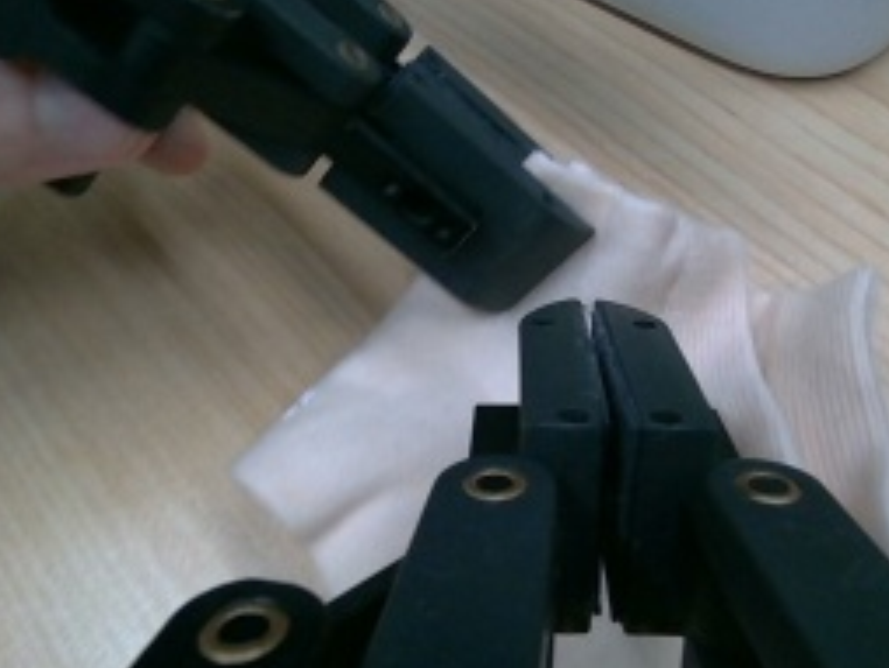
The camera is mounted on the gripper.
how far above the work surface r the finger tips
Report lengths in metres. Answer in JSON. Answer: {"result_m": 0.032}
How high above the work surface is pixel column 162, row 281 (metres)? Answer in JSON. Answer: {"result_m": 0.000}
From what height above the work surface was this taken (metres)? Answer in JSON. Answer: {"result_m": 0.131}
